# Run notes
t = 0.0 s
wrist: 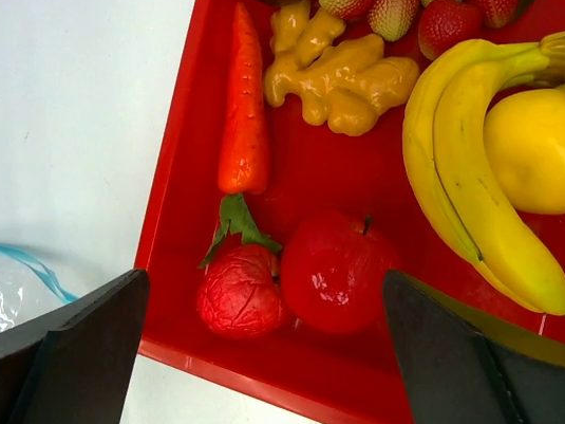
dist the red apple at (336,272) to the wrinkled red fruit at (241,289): 6 cm
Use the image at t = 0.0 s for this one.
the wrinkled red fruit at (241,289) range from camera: 27 cm
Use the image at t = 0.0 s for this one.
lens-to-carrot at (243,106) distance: 30 cm
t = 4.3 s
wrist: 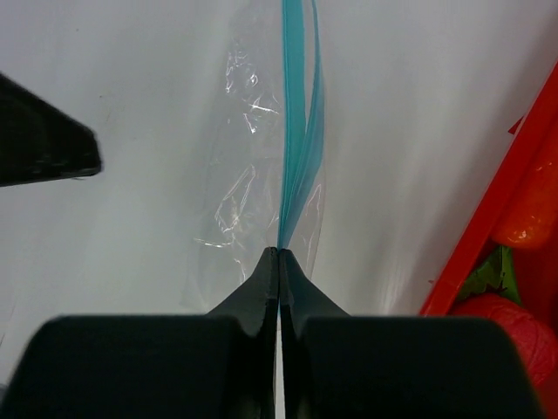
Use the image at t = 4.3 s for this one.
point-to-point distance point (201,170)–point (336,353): 34 cm
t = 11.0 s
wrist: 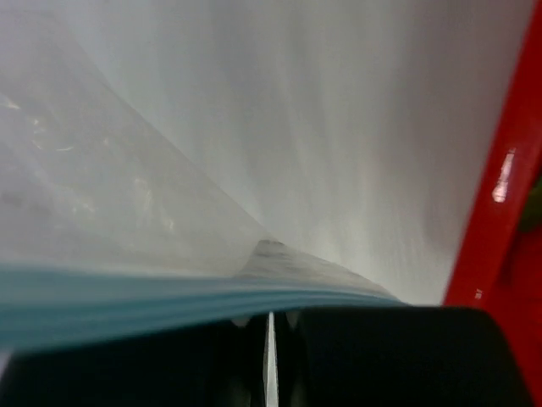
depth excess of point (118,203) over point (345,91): 9 cm
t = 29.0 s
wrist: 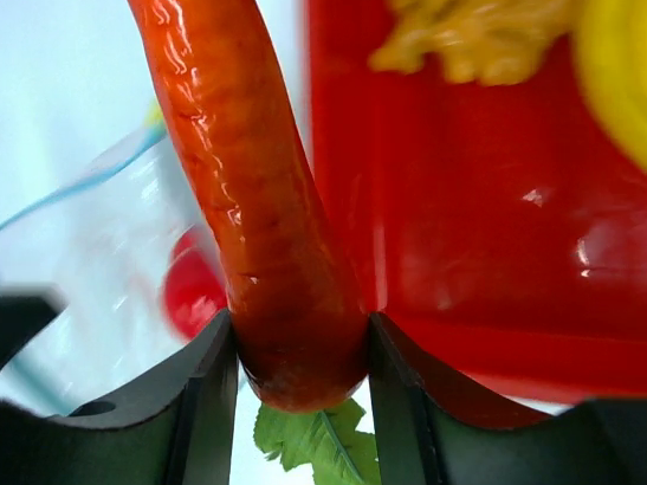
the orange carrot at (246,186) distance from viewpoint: 11 cm
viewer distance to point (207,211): 12 cm
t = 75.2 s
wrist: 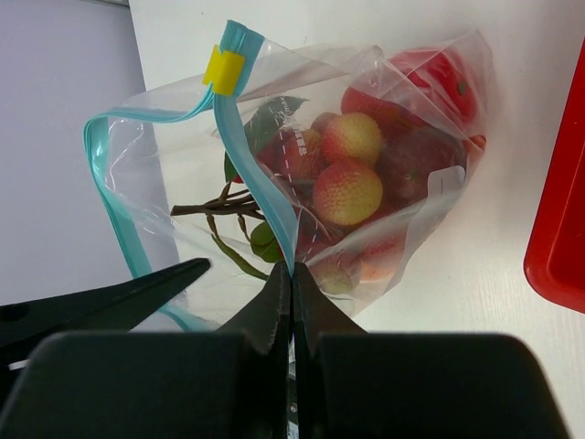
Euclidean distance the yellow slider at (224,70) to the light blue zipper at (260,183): 4 cm
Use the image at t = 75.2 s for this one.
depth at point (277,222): 13 cm
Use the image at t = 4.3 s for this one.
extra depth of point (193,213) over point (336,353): 32 cm
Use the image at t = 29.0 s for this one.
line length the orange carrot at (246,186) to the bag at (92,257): 48 cm
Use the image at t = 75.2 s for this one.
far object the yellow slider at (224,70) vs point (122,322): Point (122,322)
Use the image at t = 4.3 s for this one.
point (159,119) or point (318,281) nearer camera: Point (318,281)
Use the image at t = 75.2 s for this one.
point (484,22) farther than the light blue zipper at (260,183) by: 13 cm
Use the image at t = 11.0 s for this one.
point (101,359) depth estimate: 3 cm
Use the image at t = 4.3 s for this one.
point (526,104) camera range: 30 cm
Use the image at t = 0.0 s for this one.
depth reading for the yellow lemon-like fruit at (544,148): 23 cm
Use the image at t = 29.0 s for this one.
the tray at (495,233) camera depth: 32 cm
